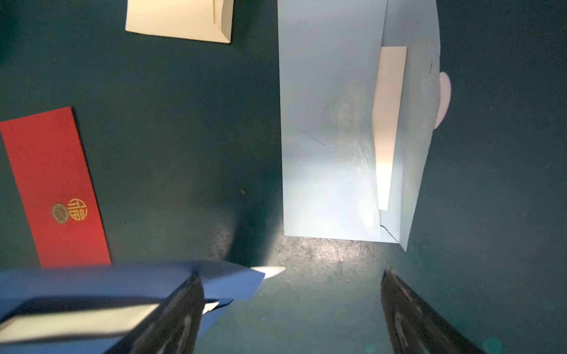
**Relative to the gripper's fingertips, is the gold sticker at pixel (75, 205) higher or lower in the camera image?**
higher

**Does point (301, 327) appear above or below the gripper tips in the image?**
below

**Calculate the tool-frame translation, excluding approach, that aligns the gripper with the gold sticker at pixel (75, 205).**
left: 26.2 cm and down: 5.3 cm

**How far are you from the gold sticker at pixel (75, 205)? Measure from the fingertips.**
~30.0 cm

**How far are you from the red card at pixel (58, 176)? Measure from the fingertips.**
~31.9 cm

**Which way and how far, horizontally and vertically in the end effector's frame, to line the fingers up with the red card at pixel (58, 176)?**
left: 28.1 cm and down: 2.2 cm

